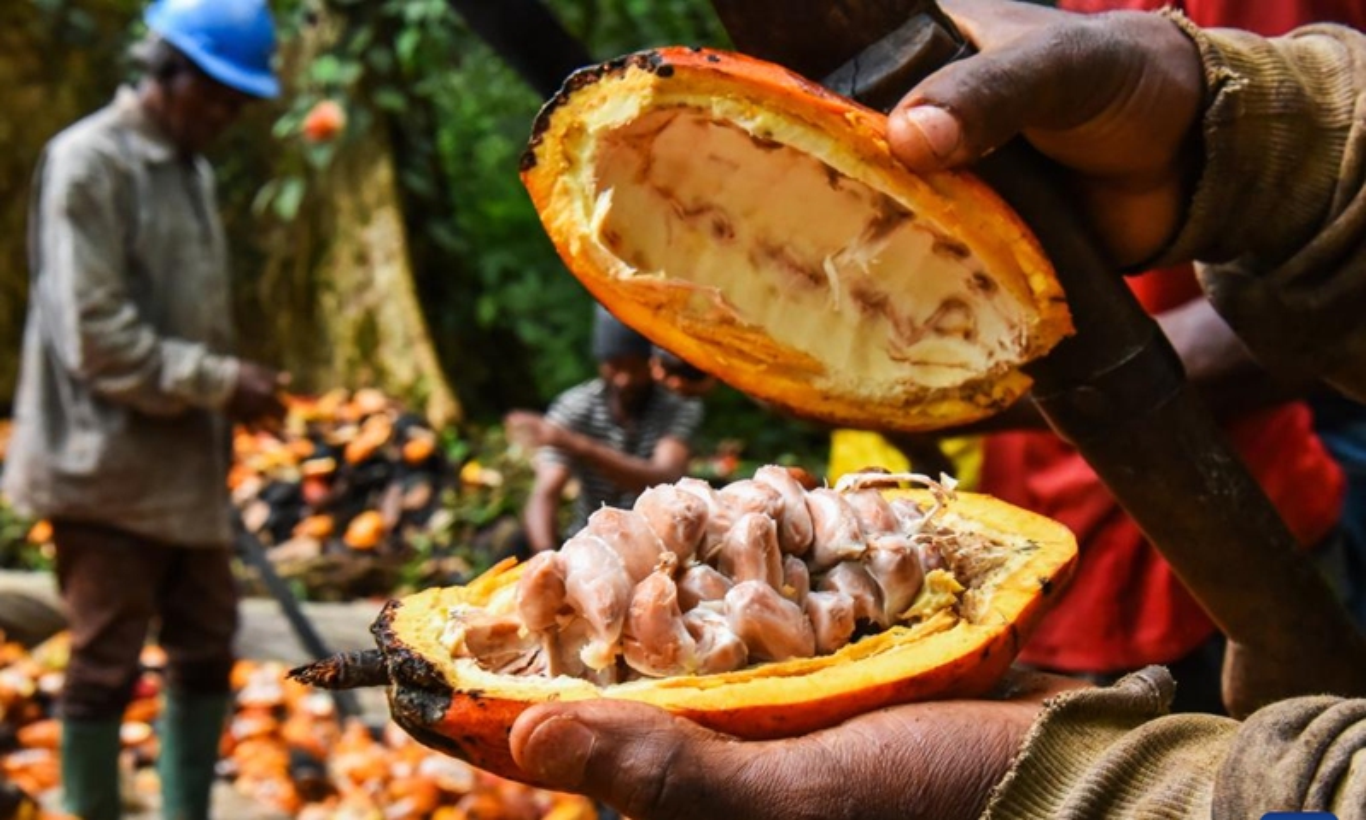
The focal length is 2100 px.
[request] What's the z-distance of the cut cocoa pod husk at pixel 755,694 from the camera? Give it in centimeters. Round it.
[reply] 56
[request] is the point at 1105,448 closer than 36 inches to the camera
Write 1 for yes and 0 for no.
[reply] 1
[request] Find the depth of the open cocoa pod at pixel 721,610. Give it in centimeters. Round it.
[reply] 59
